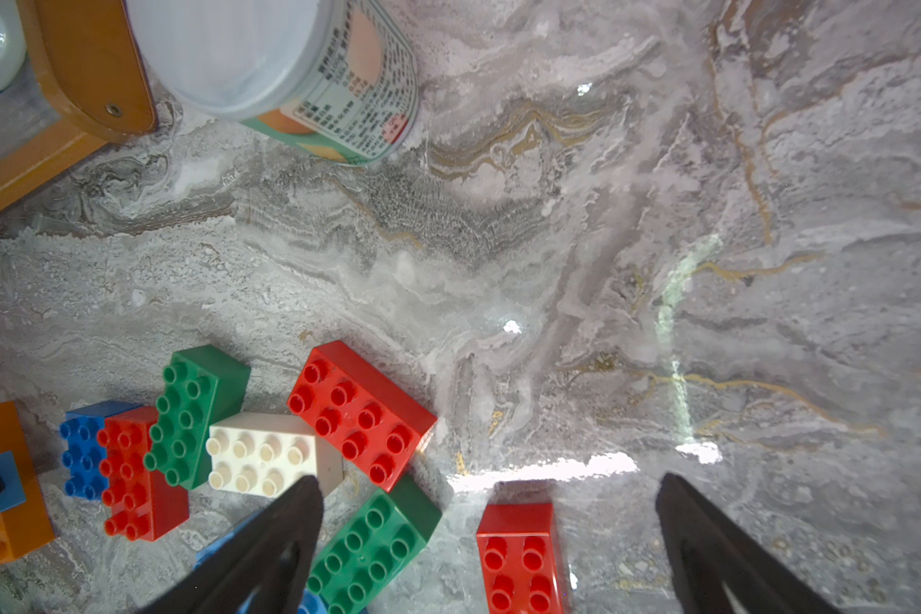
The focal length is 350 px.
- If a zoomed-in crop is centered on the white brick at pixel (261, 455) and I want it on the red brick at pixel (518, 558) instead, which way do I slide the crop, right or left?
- Right
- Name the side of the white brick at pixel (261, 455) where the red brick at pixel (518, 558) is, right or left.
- Right
